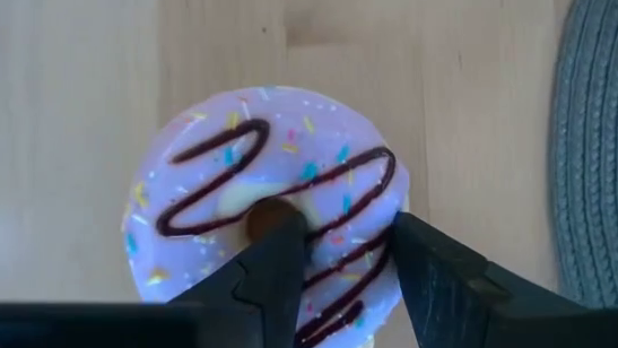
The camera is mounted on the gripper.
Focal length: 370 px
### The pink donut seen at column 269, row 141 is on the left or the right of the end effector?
Left for the pink donut seen at column 269, row 141.

